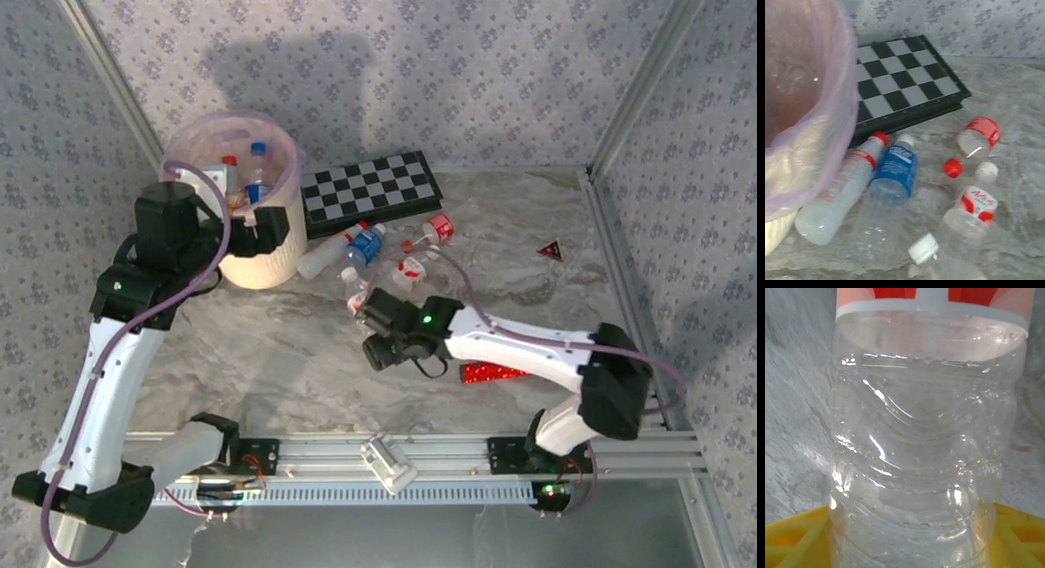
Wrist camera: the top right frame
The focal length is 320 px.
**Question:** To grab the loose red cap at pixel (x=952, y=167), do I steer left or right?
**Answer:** Right.

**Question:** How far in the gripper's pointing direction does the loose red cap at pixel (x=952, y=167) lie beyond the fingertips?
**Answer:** 0.371 meters.

